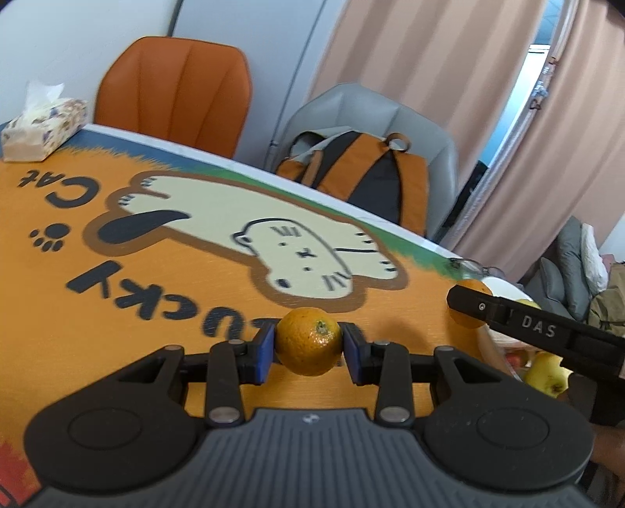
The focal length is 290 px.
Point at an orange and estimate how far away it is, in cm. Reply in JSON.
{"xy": [309, 342], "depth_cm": 13.1}
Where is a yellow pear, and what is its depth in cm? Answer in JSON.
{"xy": [545, 374], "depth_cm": 20.7}
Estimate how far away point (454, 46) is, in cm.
96.4
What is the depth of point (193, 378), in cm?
9.1
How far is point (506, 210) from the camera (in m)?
1.395
